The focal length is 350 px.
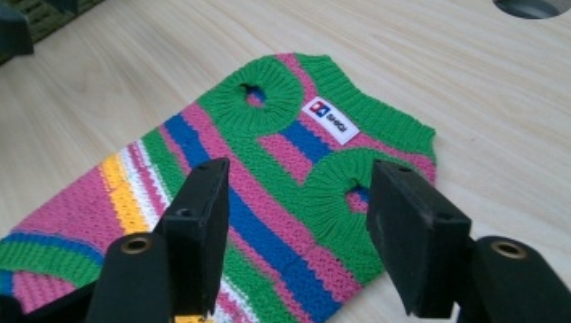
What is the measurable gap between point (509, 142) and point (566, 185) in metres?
0.034

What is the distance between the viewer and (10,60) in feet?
1.045

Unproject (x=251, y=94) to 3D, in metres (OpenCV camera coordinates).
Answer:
(-0.024, -0.047, 0.241)

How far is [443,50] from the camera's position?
243mm

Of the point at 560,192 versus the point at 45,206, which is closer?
the point at 560,192

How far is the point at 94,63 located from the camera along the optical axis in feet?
0.968

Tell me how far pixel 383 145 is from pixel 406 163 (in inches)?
0.66

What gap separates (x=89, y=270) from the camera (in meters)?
0.191

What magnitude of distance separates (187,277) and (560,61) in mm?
257

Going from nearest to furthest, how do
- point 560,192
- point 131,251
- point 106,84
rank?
1. point 131,251
2. point 560,192
3. point 106,84

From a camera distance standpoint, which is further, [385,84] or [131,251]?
[385,84]

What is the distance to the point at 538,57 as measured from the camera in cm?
22.9

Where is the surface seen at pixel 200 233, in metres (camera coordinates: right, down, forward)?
(-0.017, 0.015, 0.070)

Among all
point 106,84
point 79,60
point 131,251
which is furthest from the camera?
point 79,60

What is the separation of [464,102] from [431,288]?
0.577 feet

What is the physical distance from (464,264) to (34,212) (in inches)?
9.66

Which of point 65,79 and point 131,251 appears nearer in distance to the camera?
point 131,251

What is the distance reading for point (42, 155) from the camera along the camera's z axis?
0.251m

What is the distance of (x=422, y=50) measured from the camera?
24.5cm

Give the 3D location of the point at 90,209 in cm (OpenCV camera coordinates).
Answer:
(-12.1, 3.0, 21.0)

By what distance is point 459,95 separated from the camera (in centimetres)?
22.2

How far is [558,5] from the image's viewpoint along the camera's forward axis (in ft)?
0.850
